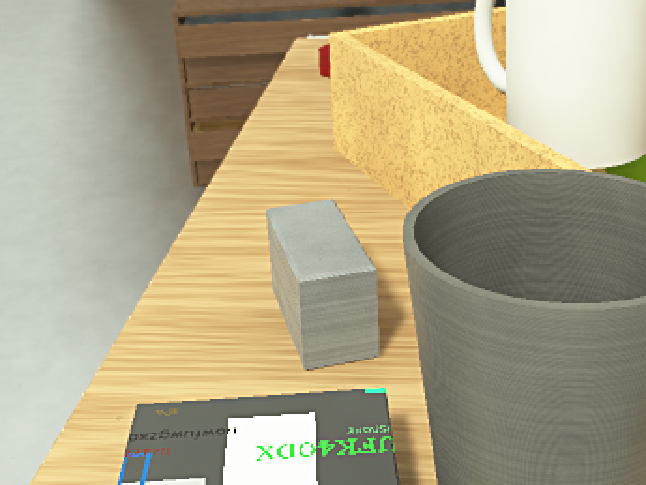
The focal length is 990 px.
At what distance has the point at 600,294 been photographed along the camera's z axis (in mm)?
302

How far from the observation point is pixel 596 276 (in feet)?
0.988

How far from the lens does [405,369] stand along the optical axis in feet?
1.337

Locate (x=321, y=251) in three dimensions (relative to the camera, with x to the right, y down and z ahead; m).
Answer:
(-0.001, 0.004, 0.410)

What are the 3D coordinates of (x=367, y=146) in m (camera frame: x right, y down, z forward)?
(0.027, -0.056, 0.582)

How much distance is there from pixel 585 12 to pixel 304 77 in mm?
363

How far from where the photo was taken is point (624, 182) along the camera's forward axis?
28.7 cm

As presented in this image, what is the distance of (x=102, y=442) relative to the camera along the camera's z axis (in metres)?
0.376

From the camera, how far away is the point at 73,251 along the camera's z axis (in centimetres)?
239.2

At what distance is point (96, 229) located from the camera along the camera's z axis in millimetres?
2498

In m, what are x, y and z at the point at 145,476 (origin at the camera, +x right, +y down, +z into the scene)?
(-0.056, 0.074, 0.315)

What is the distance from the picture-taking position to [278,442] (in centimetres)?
32.6

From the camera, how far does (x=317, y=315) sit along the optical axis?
39.9 centimetres
